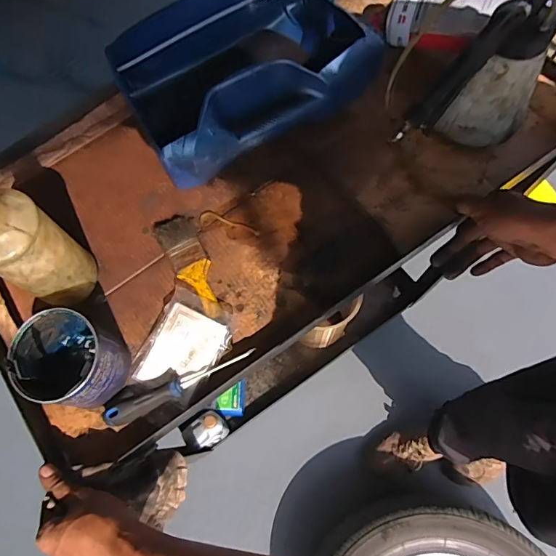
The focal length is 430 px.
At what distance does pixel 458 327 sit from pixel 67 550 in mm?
1141

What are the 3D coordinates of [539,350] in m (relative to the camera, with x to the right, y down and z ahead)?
(0.692, 0.198, 1.194)

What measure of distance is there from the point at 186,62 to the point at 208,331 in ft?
1.374

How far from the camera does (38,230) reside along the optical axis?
0.432 metres

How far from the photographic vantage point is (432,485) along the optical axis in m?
1.170

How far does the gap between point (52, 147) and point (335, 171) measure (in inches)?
16.40

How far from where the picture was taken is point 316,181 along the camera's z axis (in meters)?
0.613

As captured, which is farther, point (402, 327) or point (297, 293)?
point (402, 327)

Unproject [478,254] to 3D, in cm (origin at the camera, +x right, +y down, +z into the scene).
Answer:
(24.9, -2.7, 56.9)

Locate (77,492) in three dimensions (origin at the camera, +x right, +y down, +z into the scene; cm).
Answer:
(-20.9, 22.3, 41.6)

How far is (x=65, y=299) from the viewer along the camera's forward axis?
0.534 m

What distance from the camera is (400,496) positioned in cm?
114.3

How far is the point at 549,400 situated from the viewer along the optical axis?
0.544 meters

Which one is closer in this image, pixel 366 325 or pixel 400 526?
pixel 400 526

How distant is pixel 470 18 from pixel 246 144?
0.330m

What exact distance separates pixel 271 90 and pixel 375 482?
1.030 m

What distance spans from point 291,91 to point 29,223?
346 millimetres

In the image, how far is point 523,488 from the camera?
725 mm

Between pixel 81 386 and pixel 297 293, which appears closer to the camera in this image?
pixel 81 386

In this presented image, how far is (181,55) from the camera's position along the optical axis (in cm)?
66.6

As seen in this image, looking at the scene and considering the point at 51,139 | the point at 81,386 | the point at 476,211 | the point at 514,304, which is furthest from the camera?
the point at 514,304

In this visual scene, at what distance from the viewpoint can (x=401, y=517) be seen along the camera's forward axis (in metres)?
0.982

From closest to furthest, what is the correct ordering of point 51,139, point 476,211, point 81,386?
point 81,386, point 476,211, point 51,139
